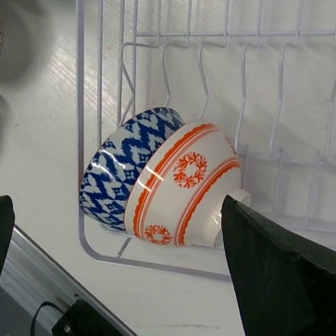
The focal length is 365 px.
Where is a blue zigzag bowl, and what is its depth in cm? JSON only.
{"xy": [117, 168], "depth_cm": 26.4}
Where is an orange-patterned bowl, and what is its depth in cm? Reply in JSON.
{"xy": [186, 185], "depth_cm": 25.0}
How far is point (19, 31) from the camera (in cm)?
40.5
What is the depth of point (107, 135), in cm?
39.9
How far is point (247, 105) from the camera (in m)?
0.35
